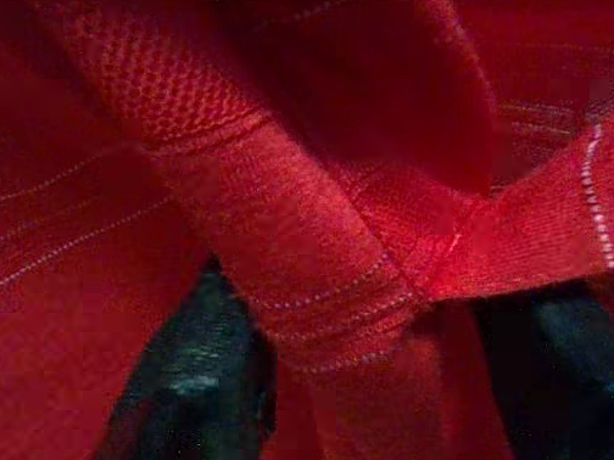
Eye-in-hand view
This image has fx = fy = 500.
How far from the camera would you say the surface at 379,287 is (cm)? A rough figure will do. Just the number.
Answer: 7
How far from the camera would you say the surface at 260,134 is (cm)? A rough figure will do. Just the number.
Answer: 6
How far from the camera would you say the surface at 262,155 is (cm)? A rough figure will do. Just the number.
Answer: 6
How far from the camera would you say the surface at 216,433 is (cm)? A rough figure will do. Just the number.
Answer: 6
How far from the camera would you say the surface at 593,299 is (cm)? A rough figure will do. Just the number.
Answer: 6
